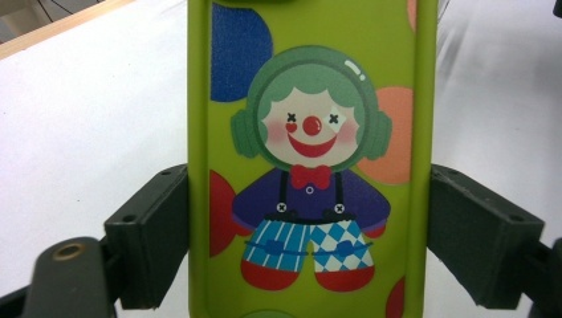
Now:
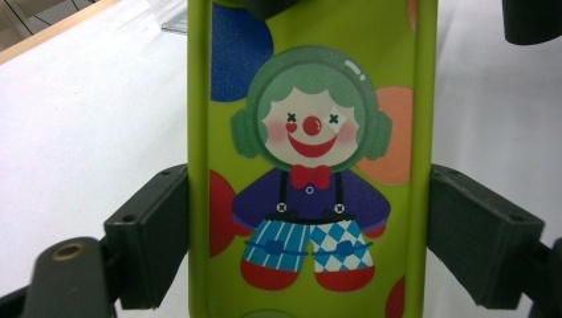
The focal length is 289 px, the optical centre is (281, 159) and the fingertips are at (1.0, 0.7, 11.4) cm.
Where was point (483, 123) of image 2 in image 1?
[484, 118]
